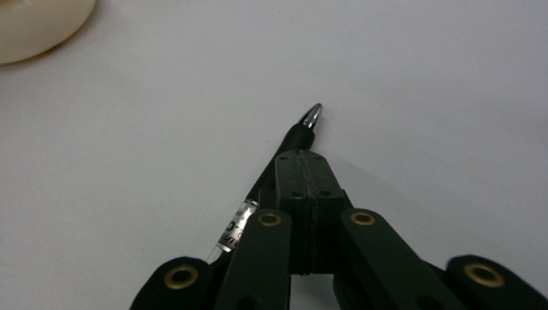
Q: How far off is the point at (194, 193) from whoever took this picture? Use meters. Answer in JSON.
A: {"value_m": 0.118}
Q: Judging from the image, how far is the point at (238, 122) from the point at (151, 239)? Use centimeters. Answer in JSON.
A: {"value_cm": 6.3}
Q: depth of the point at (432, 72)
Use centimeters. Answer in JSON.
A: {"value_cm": 13.7}
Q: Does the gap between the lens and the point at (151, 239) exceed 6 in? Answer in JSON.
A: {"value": false}
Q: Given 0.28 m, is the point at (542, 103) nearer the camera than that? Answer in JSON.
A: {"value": true}
